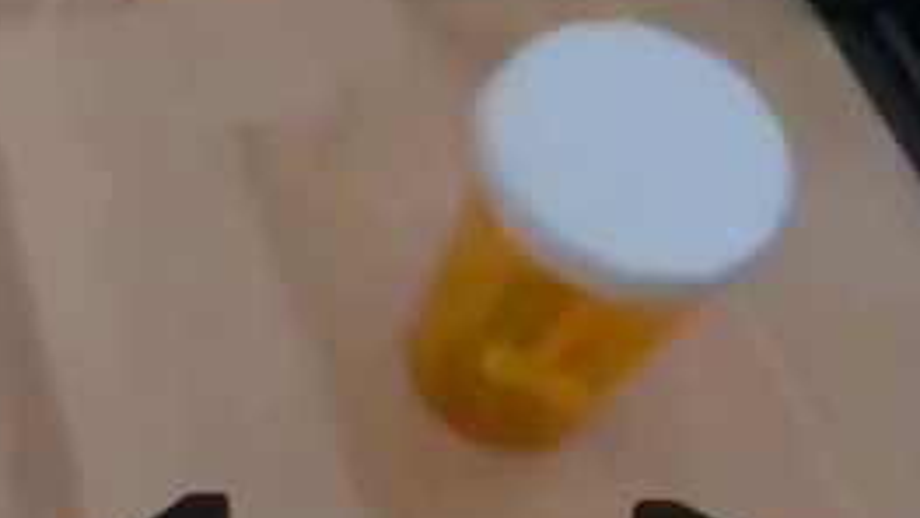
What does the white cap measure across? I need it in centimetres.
4.4 centimetres.

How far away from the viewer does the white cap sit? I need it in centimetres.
15.7 centimetres.

